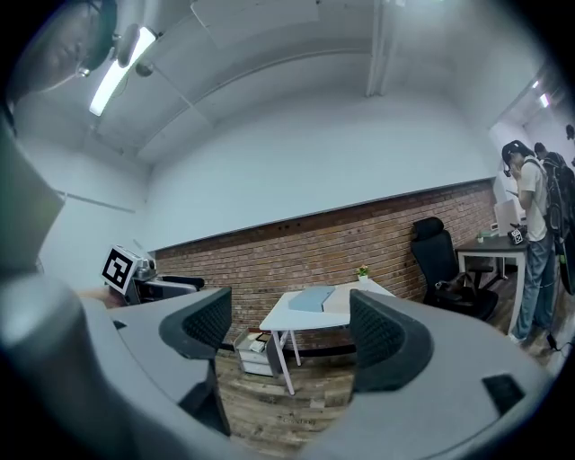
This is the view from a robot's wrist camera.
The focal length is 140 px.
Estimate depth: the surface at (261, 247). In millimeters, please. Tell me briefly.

In this image, the depth of the surface at (261, 247) is roughly 1345 millimeters.

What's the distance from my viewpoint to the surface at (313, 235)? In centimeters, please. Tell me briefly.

Looking through the camera, the surface at (313, 235) is about 124.7 centimeters away.

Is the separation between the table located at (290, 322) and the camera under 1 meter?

yes

